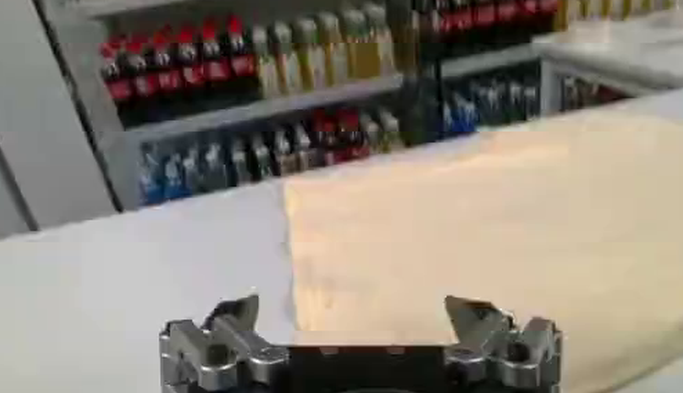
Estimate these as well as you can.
Q: Along the viewing direction, how far away is the surface at [369, 46]? Tell me briefly.
A: From where the picture was taken, the surface at [369, 46] is about 4.5 feet away.
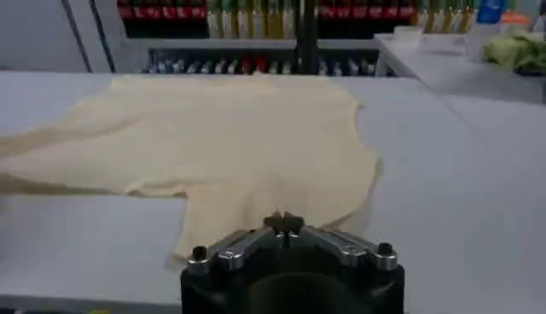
Q: Along the viewing direction, how far away is the surface at [217, 54]? Tell me briefly.
A: From where the picture was taken, the surface at [217, 54] is about 5.3 feet away.
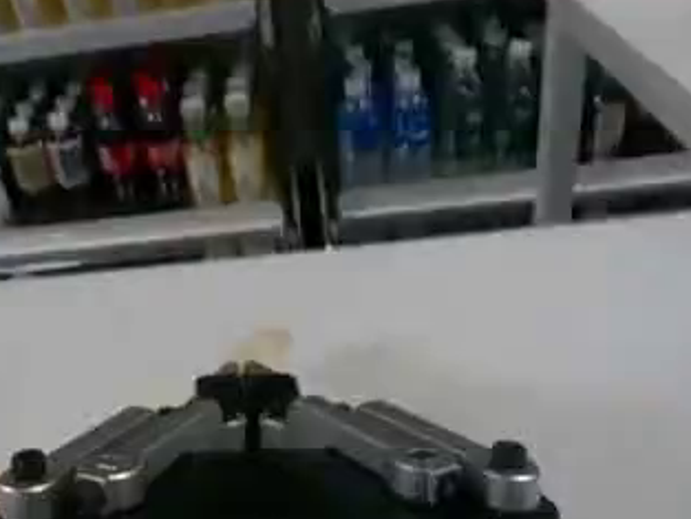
Q: Along the viewing direction, how far away is the surface at [60, 224]? Tell me briefly.
A: From where the picture was taken, the surface at [60, 224] is about 3.8 feet away.
